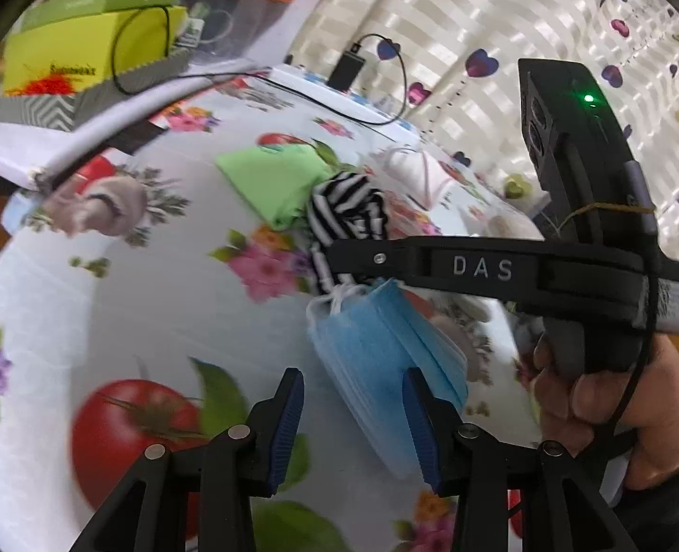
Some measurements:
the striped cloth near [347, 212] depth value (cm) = 16.2
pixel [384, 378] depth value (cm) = 11.8
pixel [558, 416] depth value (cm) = 9.0
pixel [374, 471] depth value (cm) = 11.2
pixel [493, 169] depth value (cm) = 55.8
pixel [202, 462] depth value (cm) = 6.4
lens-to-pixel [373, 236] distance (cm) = 16.3
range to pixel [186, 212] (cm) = 15.3
